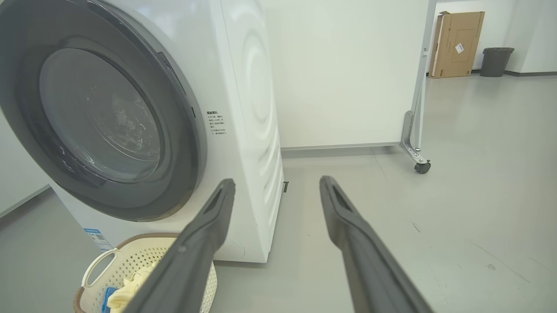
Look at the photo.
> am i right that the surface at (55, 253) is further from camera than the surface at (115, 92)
Yes.
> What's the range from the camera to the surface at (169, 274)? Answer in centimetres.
6.3 centimeters.
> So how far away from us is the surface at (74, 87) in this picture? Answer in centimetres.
43.7 centimeters.
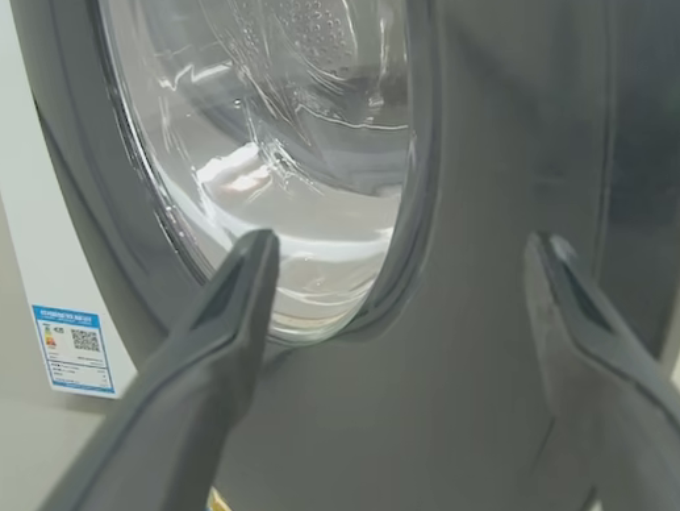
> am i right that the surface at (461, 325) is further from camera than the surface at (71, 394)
No.
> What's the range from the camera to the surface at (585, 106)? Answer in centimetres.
10.9 centimeters.
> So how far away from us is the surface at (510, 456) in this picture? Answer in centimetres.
16.5 centimeters.
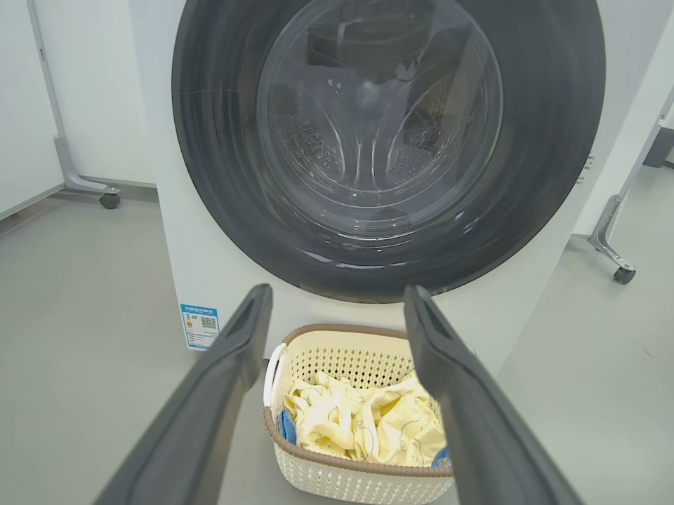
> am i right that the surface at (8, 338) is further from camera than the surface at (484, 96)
Yes.
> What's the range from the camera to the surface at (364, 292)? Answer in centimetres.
48.9 centimeters.
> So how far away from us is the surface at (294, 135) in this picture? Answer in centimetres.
45.1 centimeters.
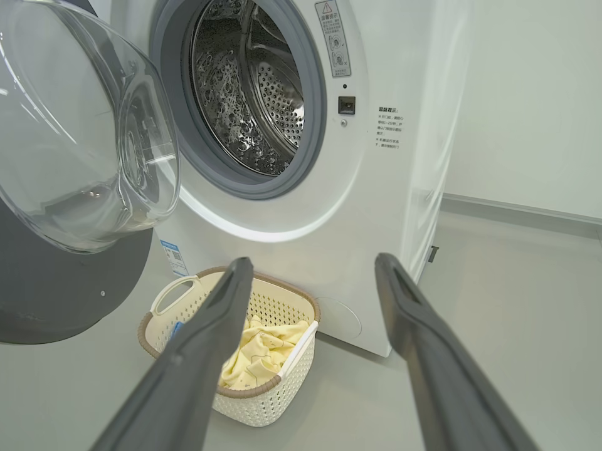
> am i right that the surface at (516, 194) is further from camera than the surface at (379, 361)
Yes.
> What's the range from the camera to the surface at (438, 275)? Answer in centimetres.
77.2 centimeters.
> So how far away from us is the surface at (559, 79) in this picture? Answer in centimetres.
71.3 centimeters.
